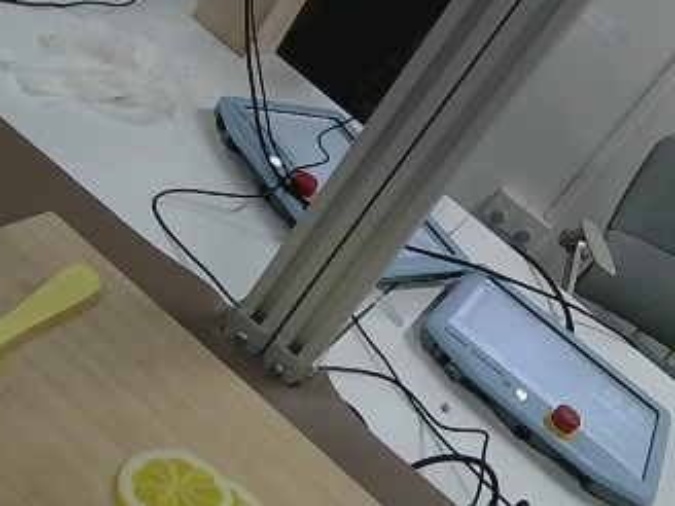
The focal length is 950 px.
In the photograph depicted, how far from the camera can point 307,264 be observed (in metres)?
0.610

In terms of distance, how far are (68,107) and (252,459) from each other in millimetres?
540

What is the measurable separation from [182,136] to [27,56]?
0.171 m

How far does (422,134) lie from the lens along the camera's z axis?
1.814ft

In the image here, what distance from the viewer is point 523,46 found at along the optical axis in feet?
1.693

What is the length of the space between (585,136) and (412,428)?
1733 millimetres

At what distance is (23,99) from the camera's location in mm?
945

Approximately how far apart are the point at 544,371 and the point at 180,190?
0.432 metres

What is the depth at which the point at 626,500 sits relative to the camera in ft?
3.053

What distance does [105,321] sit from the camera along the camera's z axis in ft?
1.907

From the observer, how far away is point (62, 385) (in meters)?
0.527

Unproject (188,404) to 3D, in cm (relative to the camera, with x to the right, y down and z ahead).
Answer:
(-8.6, 8.8, 56.5)

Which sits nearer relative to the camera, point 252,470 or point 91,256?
point 252,470

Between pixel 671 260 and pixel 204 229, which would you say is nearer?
pixel 204 229

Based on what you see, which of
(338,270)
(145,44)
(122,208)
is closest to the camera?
(338,270)

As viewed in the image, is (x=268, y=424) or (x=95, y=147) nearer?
(x=268, y=424)

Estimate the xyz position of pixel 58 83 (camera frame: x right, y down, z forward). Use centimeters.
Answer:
(-27.9, -17.1, 98.7)

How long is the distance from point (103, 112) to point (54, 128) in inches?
2.98

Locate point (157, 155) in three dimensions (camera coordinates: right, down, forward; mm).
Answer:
(-183, -100, 997)

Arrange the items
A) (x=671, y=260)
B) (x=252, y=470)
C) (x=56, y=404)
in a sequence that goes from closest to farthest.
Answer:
(x=56, y=404)
(x=252, y=470)
(x=671, y=260)

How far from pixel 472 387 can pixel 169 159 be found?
39.1 centimetres

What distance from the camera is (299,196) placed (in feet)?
3.322

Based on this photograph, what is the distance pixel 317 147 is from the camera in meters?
1.140
